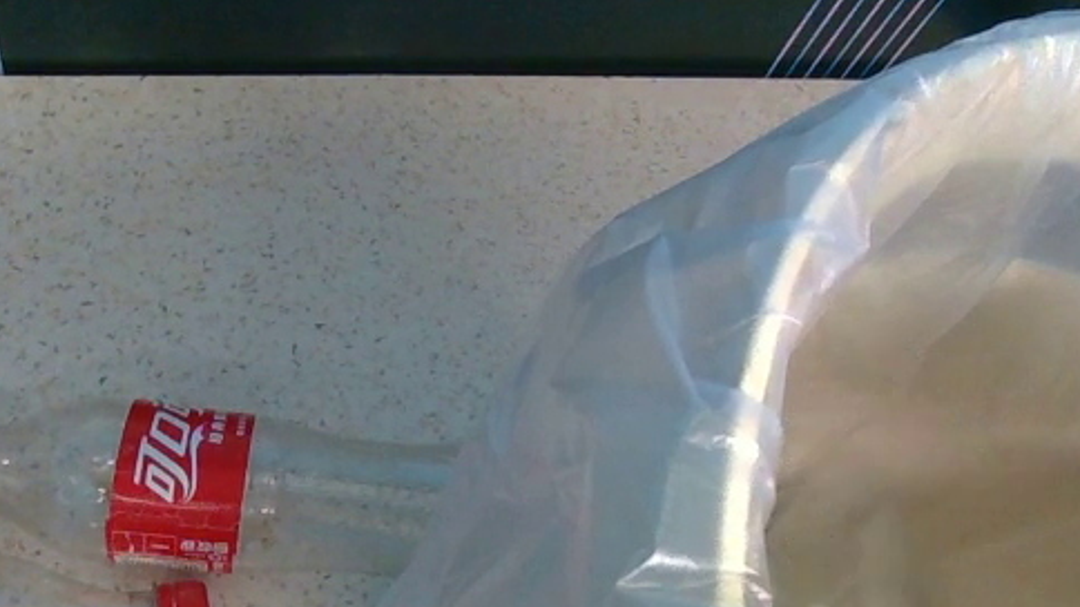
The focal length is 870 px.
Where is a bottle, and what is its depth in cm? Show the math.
Pixel: (148, 485)
Edges: (152, 563), (169, 405)
Span in the image = sqrt((169 - 152)^2 + (563 - 405)^2) = 159 px
Actual span ≈ 5.8 cm
Distance = focal length * actual span / span in the image = 870 * 5.8 / 159 = 31.7 cm
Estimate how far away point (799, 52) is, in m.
0.616
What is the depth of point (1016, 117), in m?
0.145
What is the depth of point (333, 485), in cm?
33.7
